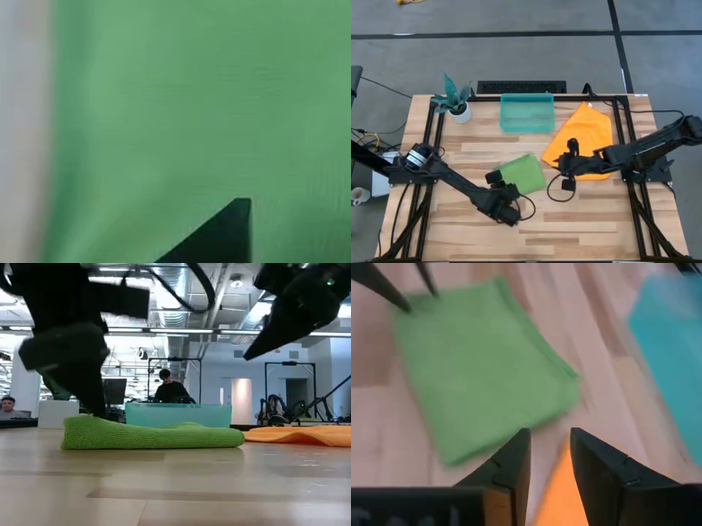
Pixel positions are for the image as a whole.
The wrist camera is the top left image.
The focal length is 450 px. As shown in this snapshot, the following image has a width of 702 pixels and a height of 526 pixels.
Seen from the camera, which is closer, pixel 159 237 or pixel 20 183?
pixel 159 237

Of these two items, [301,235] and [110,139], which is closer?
[301,235]

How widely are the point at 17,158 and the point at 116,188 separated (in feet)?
0.20

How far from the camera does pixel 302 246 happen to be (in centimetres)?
13.9

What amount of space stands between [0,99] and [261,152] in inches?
5.39

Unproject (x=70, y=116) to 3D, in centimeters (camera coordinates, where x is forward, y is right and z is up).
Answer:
(20.2, -4.3, 0.6)

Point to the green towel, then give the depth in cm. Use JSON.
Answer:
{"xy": [261, 49], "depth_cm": 15.2}

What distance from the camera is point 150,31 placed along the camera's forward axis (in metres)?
0.18

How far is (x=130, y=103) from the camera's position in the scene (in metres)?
0.18

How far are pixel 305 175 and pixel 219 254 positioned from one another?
75 mm

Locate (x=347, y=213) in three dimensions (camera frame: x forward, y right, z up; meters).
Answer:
(0.132, 0.053, -0.025)

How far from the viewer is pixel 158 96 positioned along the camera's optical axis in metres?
0.17

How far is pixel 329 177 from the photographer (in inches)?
5.35

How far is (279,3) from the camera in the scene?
0.15 meters

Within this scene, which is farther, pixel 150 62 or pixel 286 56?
pixel 150 62

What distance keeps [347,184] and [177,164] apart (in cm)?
6.3

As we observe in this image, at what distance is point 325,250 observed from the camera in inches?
5.31

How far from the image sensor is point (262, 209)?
5.83 inches
